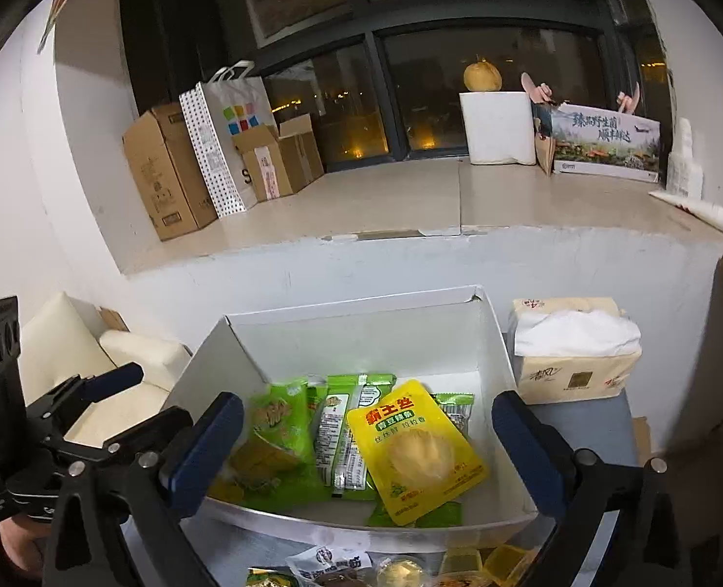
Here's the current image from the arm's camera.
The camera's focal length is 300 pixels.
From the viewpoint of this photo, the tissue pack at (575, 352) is 20.9 cm away.
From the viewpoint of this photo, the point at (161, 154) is 60.9 cm away.
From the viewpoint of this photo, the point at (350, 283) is 45.0 cm away.
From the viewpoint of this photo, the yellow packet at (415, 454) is 22.4 cm away.
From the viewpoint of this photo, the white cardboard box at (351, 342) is 31.3 cm away.
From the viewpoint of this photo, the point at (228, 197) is 74.2 cm away.
